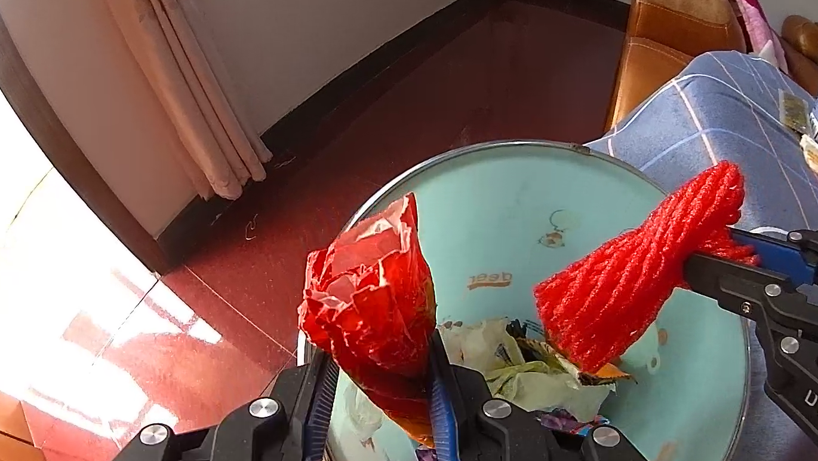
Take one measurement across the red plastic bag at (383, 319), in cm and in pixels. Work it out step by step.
Real size ≈ 3.5 cm
Opposite edges: (299, 319), (434, 319)
Apparent size = 434 − 299 = 135 px
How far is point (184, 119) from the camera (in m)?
0.709
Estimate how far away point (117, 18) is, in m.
0.493
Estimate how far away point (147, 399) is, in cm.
74.1
